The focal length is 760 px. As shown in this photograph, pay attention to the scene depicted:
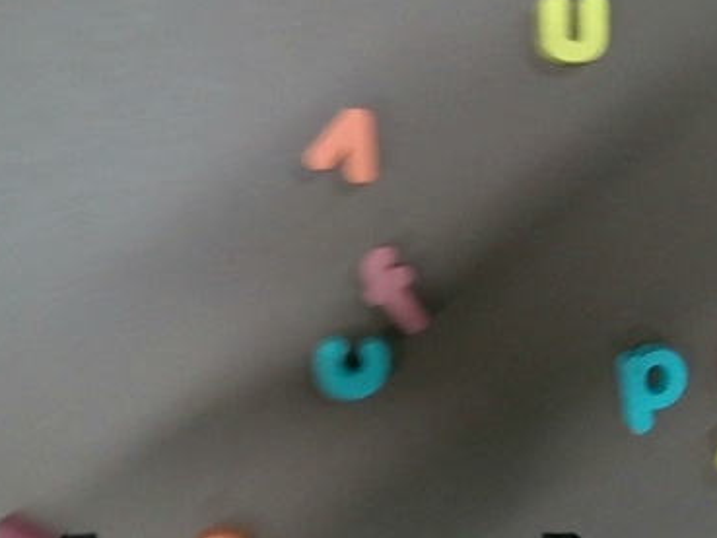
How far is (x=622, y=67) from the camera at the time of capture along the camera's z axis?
0.893ft

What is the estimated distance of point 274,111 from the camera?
0.26 m

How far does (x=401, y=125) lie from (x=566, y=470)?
0.15 metres

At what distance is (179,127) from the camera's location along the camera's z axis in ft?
0.83

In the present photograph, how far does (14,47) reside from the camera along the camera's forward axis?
0.24 meters

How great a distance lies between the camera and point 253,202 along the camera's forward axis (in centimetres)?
26.1

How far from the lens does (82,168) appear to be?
0.828ft

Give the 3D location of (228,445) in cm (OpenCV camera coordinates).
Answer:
(-4.7, 6.4, 27.3)

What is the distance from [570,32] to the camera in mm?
267

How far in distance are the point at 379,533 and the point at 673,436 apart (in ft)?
0.40

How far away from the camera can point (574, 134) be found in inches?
10.76

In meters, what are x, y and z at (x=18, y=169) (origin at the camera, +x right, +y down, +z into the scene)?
(-0.113, -0.033, 0.250)

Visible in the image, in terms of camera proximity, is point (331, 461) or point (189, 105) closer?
point (189, 105)

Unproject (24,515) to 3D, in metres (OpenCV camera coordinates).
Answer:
(-0.118, 0.087, 0.267)

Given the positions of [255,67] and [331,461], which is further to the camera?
[331,461]

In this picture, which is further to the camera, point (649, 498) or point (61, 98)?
point (649, 498)

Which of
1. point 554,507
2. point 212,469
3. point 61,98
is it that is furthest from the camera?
point 554,507

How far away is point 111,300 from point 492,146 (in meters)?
0.14

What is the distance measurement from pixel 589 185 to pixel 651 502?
5.13 inches

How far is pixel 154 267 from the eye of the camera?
26.0 centimetres

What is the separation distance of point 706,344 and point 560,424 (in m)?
0.07

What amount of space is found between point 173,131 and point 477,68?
10.7cm

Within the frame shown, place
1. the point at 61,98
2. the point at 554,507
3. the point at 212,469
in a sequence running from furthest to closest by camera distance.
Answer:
the point at 554,507 > the point at 212,469 > the point at 61,98
